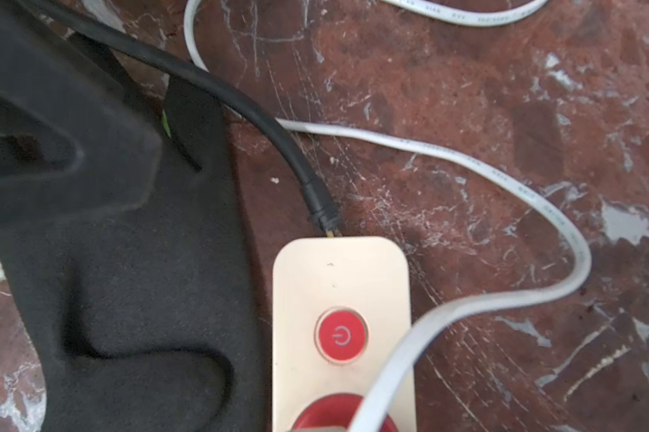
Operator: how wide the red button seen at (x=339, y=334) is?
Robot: approximately 1.6 centimetres
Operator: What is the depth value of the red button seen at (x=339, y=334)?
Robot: approximately 12.7 centimetres
